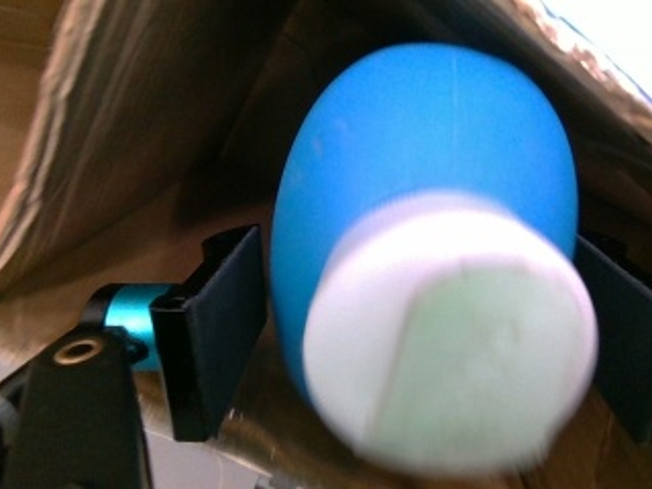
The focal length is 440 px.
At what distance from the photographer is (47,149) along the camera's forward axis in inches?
2.89

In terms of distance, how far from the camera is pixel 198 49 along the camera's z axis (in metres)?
0.124

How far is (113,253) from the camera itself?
0.395 ft

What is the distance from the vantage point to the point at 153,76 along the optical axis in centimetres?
10.4

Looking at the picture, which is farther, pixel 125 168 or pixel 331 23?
pixel 331 23

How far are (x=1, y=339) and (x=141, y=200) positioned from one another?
0.219ft

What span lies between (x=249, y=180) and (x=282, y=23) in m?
0.074

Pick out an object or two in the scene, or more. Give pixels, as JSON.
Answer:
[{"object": "blue bottle", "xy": [426, 235]}]

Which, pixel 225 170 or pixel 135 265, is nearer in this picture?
pixel 135 265

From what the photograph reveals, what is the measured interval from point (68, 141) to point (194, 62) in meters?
0.057

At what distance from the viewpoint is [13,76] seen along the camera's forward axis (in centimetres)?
17.5

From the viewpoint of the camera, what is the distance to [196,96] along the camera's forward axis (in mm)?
146

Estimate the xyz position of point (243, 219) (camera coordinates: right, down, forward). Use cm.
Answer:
(-3.3, -1.0, 18.4)

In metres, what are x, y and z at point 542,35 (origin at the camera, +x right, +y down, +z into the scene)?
(0.031, -0.030, 0.060)

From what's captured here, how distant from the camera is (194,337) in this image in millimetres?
70

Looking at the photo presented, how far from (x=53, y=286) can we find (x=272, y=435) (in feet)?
0.185

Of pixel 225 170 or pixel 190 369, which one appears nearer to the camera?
pixel 190 369

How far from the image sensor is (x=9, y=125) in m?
0.147
